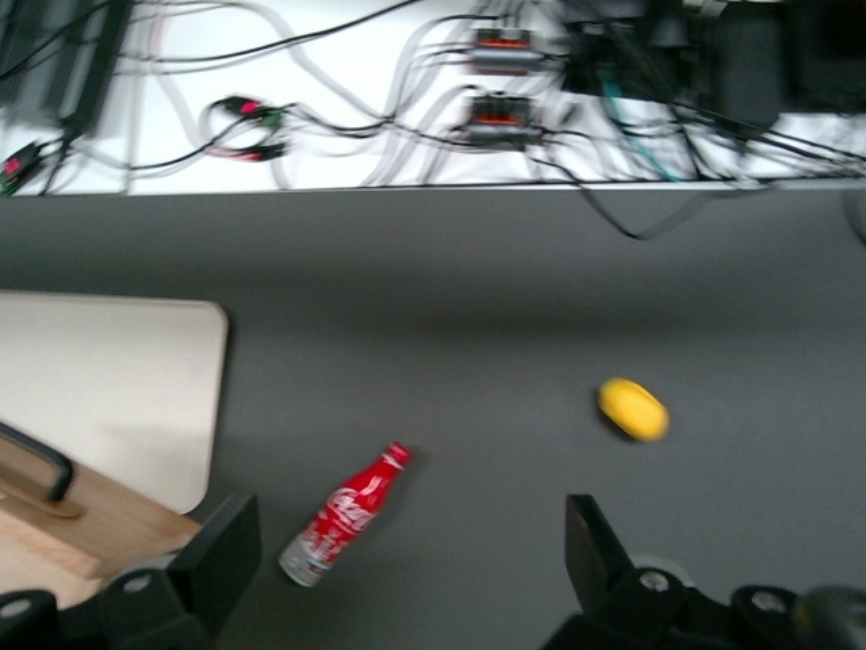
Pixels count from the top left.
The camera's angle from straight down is 10 degrees.
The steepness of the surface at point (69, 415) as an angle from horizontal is 0 degrees.
